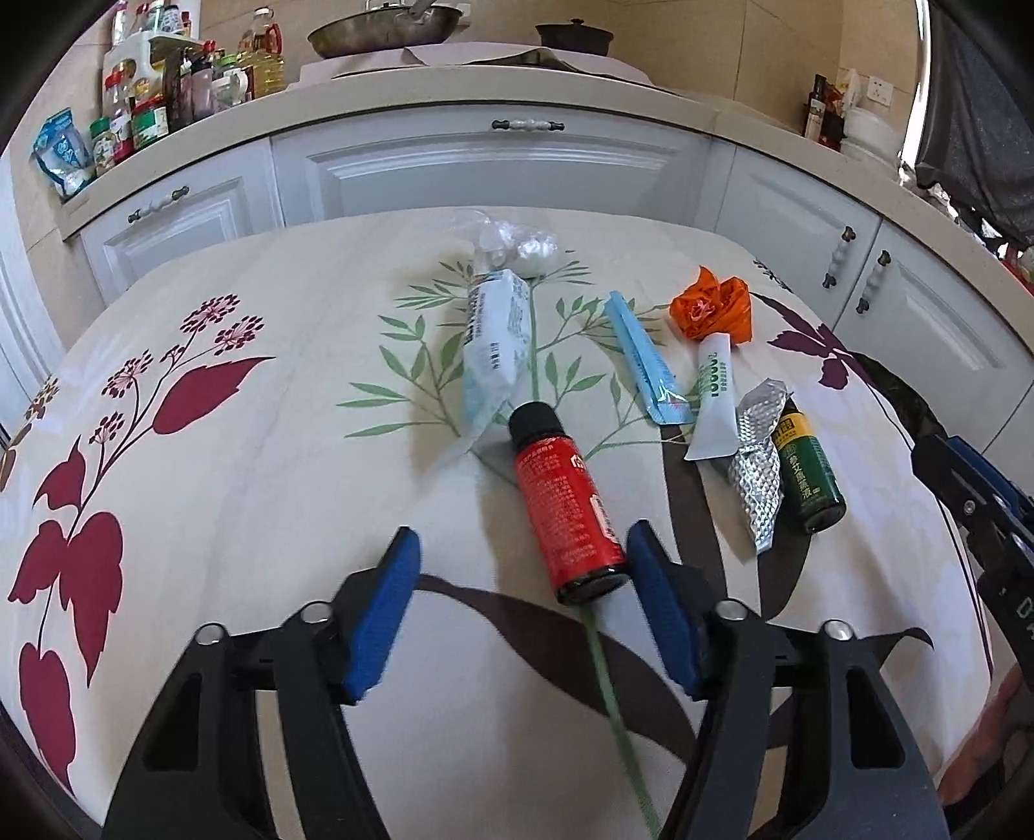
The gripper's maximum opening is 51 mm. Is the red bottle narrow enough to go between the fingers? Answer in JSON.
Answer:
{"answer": true}
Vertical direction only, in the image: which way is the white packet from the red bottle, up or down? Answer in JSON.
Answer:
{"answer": "up"}
